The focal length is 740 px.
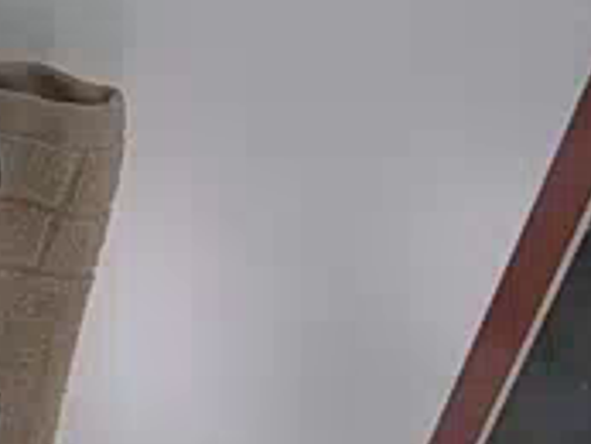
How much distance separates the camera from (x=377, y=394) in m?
0.539

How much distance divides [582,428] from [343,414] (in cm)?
459.5

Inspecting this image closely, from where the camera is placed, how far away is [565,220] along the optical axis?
2976 mm

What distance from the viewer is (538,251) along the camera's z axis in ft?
9.902

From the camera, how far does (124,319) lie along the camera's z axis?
1.083 ft

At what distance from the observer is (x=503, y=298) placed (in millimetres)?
3092

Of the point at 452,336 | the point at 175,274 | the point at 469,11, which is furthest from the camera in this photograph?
the point at 452,336

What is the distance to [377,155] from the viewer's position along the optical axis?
0.410 meters

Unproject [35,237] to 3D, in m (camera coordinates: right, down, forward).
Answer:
(-0.092, 0.006, 0.257)

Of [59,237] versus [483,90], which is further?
[483,90]

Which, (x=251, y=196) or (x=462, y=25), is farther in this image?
(x=462, y=25)

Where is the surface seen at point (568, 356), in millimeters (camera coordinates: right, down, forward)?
(1367, 683, 3729)

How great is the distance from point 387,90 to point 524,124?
16.1 centimetres

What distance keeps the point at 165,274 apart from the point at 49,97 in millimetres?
118

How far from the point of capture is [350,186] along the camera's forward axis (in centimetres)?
40.5

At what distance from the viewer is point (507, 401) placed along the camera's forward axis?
3381mm

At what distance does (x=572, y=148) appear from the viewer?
2834 millimetres

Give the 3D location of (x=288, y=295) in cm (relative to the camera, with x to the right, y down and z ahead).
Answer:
(-0.4, 4.1, 40.9)

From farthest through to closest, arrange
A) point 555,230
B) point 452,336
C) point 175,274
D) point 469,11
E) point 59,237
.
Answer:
point 555,230
point 452,336
point 469,11
point 175,274
point 59,237

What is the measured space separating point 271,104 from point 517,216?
297 millimetres

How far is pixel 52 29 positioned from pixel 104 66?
24mm

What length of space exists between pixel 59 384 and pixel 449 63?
0.268 meters

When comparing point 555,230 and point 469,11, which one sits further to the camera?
point 555,230
